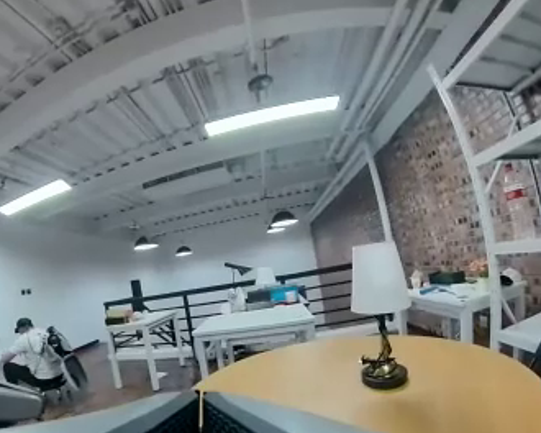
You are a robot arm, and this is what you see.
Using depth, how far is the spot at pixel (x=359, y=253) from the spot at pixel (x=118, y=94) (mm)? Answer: I get 2544 millimeters.
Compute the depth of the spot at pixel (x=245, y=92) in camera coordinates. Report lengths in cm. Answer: Approximately 271.3 centimeters.
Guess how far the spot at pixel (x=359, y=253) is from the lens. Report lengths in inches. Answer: Roughly 26.5 inches from the viewpoint.
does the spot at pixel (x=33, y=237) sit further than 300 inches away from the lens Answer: No.
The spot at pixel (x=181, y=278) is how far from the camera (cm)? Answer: Close to 476.2 centimeters.
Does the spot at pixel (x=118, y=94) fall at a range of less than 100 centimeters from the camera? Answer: No.
